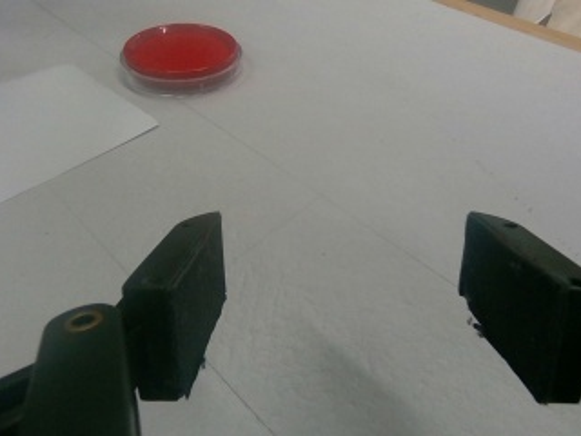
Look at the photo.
[request] How far away does the surface at (180,375) sit from the point where this was shot?
[reply] 69 millimeters
[request] How far is the surface at (180,375) to the surface at (511,111)?
[reply] 271 millimeters
[request] Estimate the distance between the camera and the surface at (137,29).
[reply] 320 millimeters
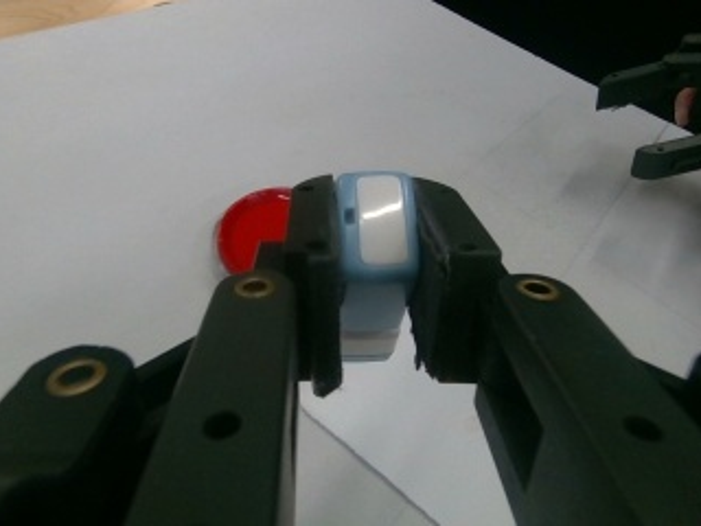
[request] How far away does the surface at (53,36) sit from the point where this was shot?
[reply] 333 millimeters
[request] How far is the surface at (320,362) to the surface at (524,237)?
[reply] 252 millimeters
[request] Estimate the distance between the camera and the surface at (79,152).
[reply] 269 millimeters
